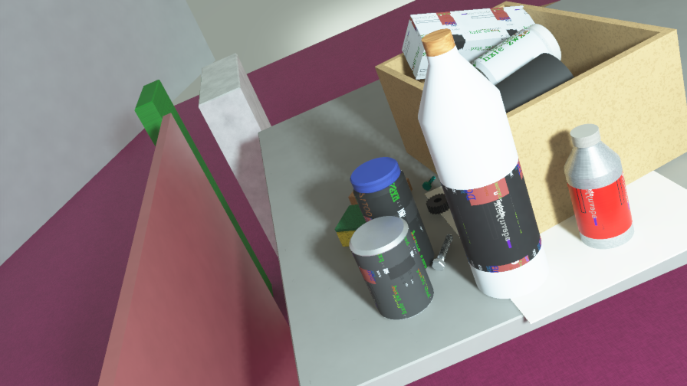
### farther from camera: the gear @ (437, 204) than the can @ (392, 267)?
Yes

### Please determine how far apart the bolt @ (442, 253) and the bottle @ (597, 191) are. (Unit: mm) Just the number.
217

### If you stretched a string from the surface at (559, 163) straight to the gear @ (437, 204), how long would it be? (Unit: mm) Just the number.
207

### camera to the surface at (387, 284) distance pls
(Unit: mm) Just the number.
752

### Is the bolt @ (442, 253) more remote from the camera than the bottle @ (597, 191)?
Yes

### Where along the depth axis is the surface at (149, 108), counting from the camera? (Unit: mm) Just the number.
1873

